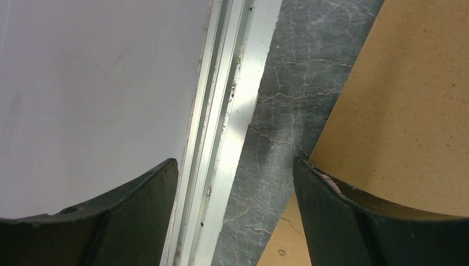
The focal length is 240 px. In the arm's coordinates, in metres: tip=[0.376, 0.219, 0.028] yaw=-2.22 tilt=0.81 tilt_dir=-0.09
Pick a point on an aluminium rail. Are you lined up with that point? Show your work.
Aluminium rail: at (238, 111)
Where the gripper would land, going straight down: (250, 154)
Offset right in the image ≈ -0.015 m
Offset up in the image ≈ 0.029 m
Image right, in the arm's axes = (cos(yaw), sin(yaw)) = (cos(-2.22), sin(-2.22)) = (-0.605, -0.797)
Image up, in the arm's axes = (-sin(yaw), cos(yaw)) = (0.797, -0.605)
Move = offset right · image right + offset up · image up = -0.015 · (-0.605, -0.797) + 0.029 · (0.797, -0.605) = (0.032, -0.006) m
Goal = tip + move = (0.376, 0.219) + (0.032, -0.006) = (0.408, 0.213) m
Distance to move = √(0.032² + (-0.006)²) = 0.033 m
Lined up (within 0.02 m)? 0.033 ≥ 0.02, so no
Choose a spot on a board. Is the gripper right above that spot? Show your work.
Board: at (398, 111)
Where the gripper would land, going straight down: (250, 154)
Offset right in the image ≈ 0.083 m
Offset up in the image ≈ 0.036 m
Image right, in the arm's axes = (cos(yaw), sin(yaw)) = (cos(-2.22), sin(-2.22)) = (-0.605, -0.797)
Image up, in the arm's axes = (-sin(yaw), cos(yaw)) = (0.797, -0.605)
Move = offset right · image right + offset up · image up = 0.083 · (-0.605, -0.797) + 0.036 · (0.797, -0.605) = (-0.022, -0.088) m
Goal = tip + move = (0.376, 0.219) + (-0.022, -0.088) = (0.354, 0.131) m
Distance to move = √((-0.022)² + (-0.088)²) = 0.091 m
Lined up (within 0.02 m)? 0.091 ≥ 0.02, so no
